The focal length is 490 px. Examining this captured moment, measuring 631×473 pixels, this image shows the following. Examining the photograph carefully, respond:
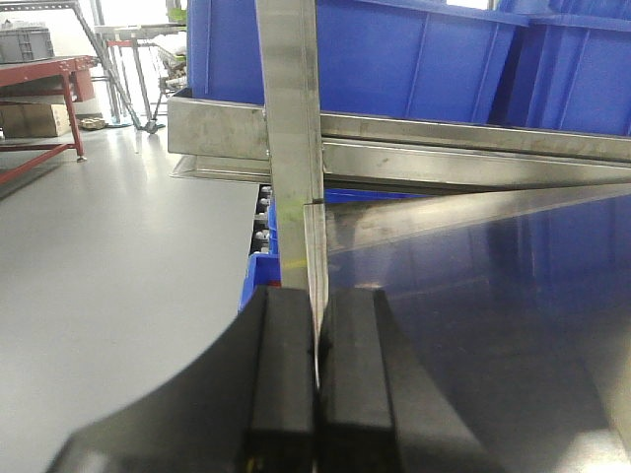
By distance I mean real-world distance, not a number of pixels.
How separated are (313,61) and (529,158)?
0.995 feet

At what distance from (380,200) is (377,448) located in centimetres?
54.0

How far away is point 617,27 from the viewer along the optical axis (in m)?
0.61

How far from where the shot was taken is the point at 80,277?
6.167 feet

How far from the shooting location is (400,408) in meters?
0.07

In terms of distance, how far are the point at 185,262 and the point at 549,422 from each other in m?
1.80

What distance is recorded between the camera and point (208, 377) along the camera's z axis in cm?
8.1

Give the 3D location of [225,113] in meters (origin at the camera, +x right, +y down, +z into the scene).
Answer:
(-0.097, -0.126, 0.604)

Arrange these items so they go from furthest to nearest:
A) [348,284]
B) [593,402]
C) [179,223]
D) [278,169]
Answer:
[179,223]
[278,169]
[348,284]
[593,402]

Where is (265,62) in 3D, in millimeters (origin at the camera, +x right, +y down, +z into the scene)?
(-41, -168, 537)

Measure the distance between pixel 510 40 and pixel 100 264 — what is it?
176.0 centimetres

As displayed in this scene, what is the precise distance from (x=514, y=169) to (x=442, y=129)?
10.2 cm

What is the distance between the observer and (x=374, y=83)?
68.6 cm

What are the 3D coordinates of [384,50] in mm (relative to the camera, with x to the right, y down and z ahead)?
(111, -226, 670)

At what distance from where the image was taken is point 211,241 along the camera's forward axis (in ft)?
6.95

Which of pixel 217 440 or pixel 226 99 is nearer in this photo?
pixel 217 440

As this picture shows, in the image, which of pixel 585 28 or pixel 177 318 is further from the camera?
pixel 177 318

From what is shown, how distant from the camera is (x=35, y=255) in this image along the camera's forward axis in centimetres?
208.9

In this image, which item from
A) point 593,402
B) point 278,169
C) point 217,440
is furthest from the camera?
point 278,169

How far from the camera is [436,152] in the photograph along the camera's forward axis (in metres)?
0.60

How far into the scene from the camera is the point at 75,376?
4.401 feet

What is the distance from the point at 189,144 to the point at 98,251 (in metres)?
1.66

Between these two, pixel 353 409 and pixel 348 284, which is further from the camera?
pixel 348 284
